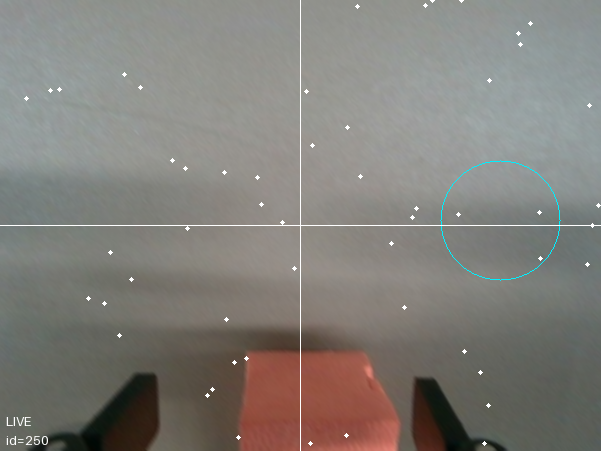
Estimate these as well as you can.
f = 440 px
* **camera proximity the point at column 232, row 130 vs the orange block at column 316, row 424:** the orange block at column 316, row 424
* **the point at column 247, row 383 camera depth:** 18.0 cm
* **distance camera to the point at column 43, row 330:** 20.3 cm
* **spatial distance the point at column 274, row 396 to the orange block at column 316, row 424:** 2.4 cm
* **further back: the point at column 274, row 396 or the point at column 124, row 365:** the point at column 124, row 365
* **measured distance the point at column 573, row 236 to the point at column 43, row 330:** 26.0 cm
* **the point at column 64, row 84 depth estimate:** 18.9 cm
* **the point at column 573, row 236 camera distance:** 21.1 cm
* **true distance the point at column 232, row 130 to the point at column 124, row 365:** 12.3 cm
